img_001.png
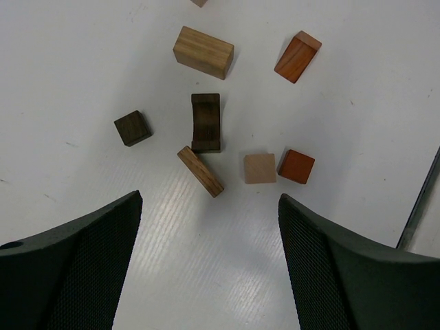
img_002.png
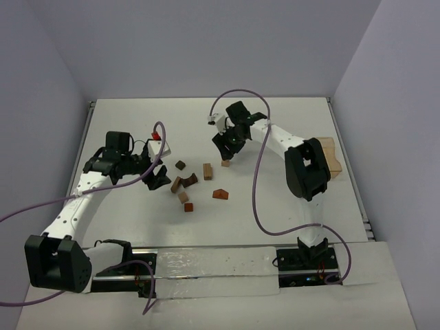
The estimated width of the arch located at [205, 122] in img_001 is 3.0cm.
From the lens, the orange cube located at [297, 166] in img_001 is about 29.0cm away.
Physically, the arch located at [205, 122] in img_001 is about 6.2cm in length.
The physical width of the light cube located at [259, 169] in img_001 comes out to 3.2cm.
